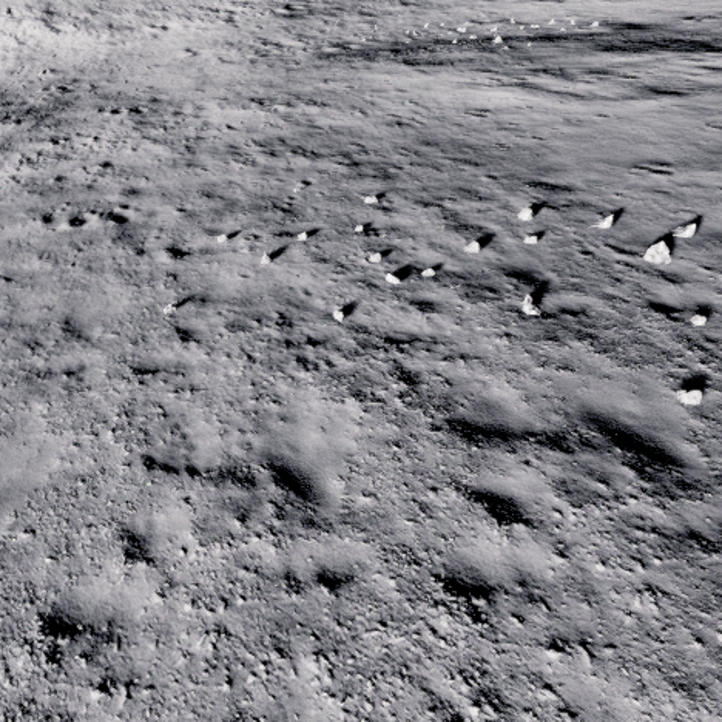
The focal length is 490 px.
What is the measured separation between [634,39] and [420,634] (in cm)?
2757

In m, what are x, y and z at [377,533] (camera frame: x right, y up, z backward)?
(0.16, -1.90, -5.29)

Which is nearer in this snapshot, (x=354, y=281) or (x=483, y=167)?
(x=354, y=281)

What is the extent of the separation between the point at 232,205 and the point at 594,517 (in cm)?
1097

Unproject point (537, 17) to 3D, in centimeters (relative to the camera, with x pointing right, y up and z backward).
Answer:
(963, 1894, -3047)

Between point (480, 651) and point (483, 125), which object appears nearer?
point (480, 651)

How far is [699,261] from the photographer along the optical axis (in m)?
9.30

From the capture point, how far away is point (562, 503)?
217 inches

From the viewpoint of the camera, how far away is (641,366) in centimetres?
723

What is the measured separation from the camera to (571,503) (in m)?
5.50

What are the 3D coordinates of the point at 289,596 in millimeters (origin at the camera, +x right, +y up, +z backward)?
(-733, -2387, -4747)

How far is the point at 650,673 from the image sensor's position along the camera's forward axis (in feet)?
13.6

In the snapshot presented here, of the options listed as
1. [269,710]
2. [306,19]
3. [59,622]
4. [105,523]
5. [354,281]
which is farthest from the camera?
[306,19]

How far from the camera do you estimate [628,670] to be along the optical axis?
4176 millimetres

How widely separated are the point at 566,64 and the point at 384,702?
2400 cm

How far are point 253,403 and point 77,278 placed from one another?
621cm

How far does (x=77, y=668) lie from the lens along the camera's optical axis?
4234mm

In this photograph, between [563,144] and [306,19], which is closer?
[563,144]

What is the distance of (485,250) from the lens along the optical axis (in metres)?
10.1

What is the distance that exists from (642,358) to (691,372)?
0.59 m

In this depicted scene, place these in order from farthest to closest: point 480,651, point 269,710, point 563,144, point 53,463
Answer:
1. point 563,144
2. point 53,463
3. point 480,651
4. point 269,710

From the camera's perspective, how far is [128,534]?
17.6ft

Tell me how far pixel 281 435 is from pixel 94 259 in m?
7.56
